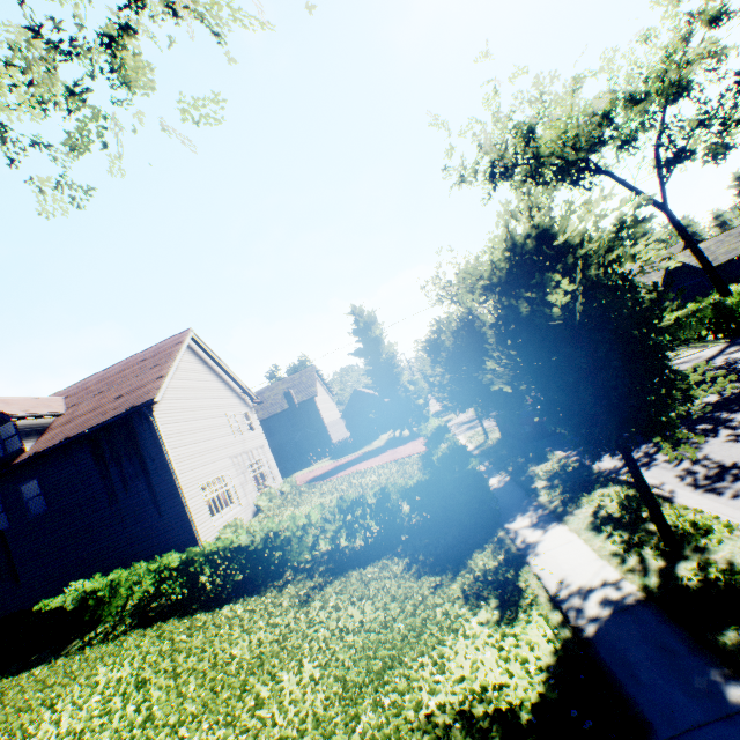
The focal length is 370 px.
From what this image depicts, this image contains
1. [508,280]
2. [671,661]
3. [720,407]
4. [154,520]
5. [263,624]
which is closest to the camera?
[671,661]

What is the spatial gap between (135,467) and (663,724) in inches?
711

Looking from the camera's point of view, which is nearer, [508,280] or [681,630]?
[681,630]

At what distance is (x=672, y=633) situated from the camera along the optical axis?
4.64 metres

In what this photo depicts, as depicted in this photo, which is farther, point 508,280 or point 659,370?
point 508,280

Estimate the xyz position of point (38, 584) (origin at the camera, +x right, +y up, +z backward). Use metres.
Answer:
(-14.56, -9.43, -16.27)

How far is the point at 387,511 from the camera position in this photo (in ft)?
36.1

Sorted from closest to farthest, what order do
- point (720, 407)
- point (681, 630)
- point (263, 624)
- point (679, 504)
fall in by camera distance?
1. point (681, 630)
2. point (679, 504)
3. point (263, 624)
4. point (720, 407)

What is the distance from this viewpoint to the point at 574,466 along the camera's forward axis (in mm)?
11125

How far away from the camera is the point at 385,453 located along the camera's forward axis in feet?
98.8

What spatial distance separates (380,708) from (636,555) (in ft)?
15.6

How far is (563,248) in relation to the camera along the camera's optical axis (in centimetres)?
655

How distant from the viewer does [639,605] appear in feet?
17.3

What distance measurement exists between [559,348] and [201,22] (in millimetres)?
12318

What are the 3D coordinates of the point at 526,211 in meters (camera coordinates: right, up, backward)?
(2.56, 2.60, -6.05)

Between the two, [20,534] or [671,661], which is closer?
[671,661]

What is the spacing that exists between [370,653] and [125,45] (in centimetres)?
1494

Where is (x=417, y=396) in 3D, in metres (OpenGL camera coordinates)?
(4.75, -2.58, -36.62)

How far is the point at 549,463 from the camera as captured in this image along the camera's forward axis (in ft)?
41.0

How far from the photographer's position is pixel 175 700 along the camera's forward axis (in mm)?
6734

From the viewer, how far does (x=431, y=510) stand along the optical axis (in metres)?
10.7

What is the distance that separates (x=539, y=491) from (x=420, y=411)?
25.9 m

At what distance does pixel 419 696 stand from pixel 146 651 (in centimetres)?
749
